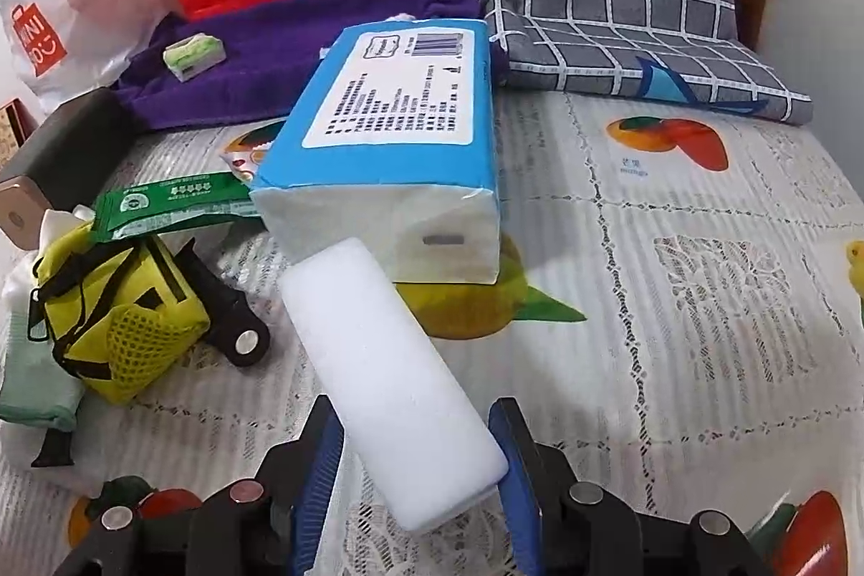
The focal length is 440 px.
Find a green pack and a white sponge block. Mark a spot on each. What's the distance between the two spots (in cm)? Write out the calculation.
Green pack: pixel (194, 201), depth ≈ 20.0 cm
White sponge block: pixel (429, 453), depth ≈ 9.6 cm
Gap across the image ≈ 14.3 cm
Depth gap = 20.0 - 9.6 = 10.4 cm
Total distance = √(gap across the image² + depth gap²) = √(14.3² + 10.4²) = 17.7 cm
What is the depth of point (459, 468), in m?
0.093
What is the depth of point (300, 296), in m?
0.123
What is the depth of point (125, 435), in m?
0.155
